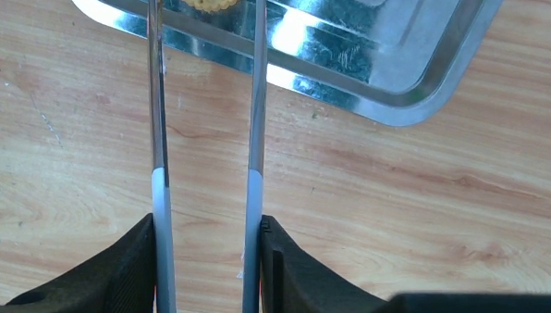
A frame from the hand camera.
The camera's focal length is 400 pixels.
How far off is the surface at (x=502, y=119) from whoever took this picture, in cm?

About 29.6 centimeters.

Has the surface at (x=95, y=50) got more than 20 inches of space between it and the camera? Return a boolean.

False

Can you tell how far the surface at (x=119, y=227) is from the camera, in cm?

About 28.3 centimeters.

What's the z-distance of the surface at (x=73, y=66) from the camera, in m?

About 0.246 meters.

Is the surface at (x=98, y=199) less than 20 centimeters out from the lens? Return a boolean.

False

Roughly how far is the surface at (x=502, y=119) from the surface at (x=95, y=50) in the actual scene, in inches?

About 11.0 inches.

